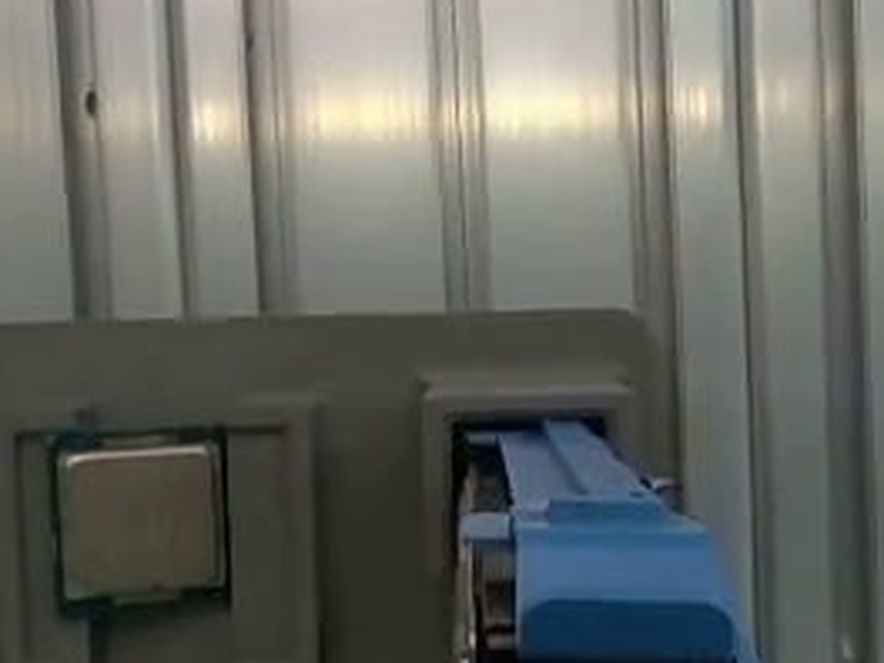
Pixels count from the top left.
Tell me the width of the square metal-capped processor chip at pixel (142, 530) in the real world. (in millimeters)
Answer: 33 mm
